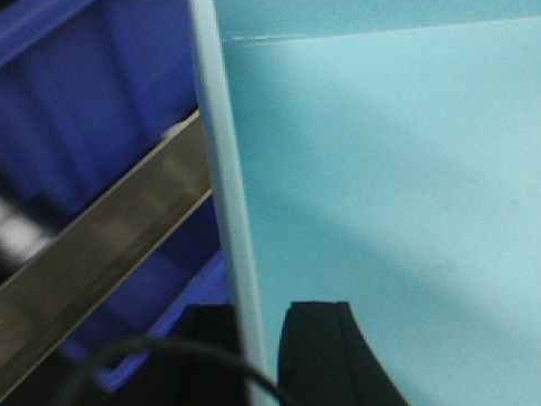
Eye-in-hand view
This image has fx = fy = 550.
what is distance of the surface at (305, 111) to the camera
Measure in inches.
Answer:
8.1 inches
At what distance from the camera does the surface at (411, 378) appear (inches)?
Answer:
7.3 inches
I want the one farther from the camera, the surface at (90, 185) or the surface at (447, 401).
Answer:
The surface at (90, 185)
